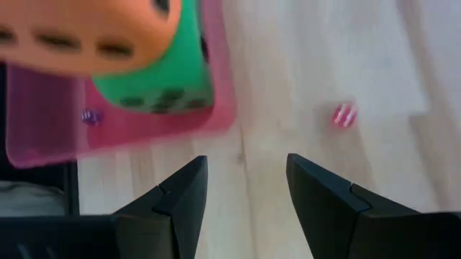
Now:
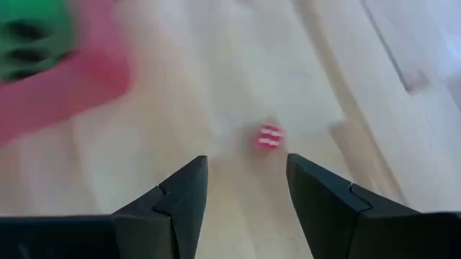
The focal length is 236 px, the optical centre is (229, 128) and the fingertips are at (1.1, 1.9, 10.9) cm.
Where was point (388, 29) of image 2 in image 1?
out of view
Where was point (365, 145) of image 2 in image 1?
[445, 138]
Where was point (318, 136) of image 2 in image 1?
[394, 122]
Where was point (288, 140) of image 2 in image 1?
[362, 122]
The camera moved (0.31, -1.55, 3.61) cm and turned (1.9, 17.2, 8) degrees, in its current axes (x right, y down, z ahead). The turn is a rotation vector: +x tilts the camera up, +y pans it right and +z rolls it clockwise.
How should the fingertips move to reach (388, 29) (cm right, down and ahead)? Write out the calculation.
In image 1: out of view, so can't triangulate
Estimated depth ≈ 16.0 cm
Right of the camera ≈ 11.0 cm
Down from the camera ≈ -6.8 cm
Offset = (right, down, depth) - fingertips = (11.0, -6.8, 16.0) - (1.1, 1.9, 10.9) = (9.9, -8.7, 5.1) cm
Between the fingers? no
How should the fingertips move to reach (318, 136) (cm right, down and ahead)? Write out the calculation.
In image 1: (394, 122)
Lens distortion: small
With the camera's turn undone = (394, 122) rotated by (-1.9, -17.2, -8) degrees = (303, 115)
Disparity in y = 115 - 136 = -21 px
Pixels from centre = 115 - 128 = -13 px
Depth = (focal length × move down - pixels from centre × move ahead) / disparity = (236 × (-1.55) - (-13) × 3.61) / (-21) = (-365.8 - (-46.93)) / (-21) = -318.87 / (-21) = 15.2 cm
Right of the camera = (x - centre x) × depth / focal length = (318 - 229) × 15.2 / 236 = 5.7 cm
Down from the camera = (y - centre y) × depth / focal length = (136 - 128) × 15.2 / 236 = 0.5 cm
Offset = (right, down, depth) - fingertips = (5.7, 0.5, 15.2) - (1.1, 1.9, 10.9) = (4.6, -1.4, 4.3) cm
Between the fingers? no
